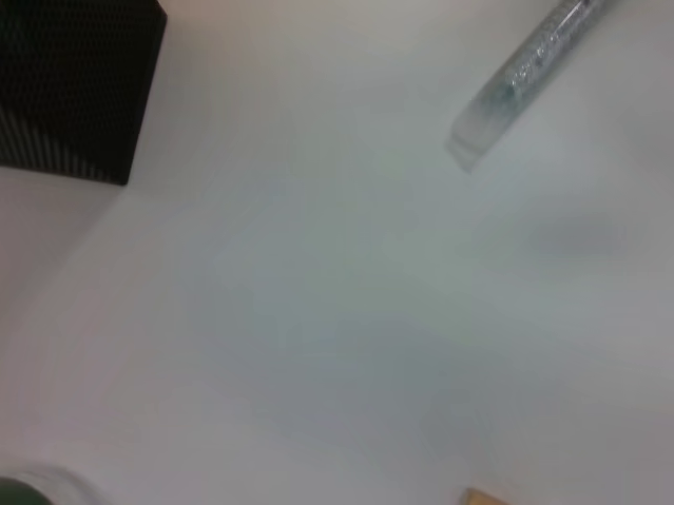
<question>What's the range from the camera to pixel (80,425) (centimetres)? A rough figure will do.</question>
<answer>~23 centimetres</answer>
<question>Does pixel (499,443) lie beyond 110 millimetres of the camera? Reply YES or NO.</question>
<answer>YES</answer>
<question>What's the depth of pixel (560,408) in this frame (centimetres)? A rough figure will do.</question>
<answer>~21 centimetres</answer>
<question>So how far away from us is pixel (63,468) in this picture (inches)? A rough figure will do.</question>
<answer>~9 inches</answer>
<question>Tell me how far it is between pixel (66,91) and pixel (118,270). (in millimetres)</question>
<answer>~68 millimetres</answer>
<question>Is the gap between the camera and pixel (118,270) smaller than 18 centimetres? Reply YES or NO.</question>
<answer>NO</answer>
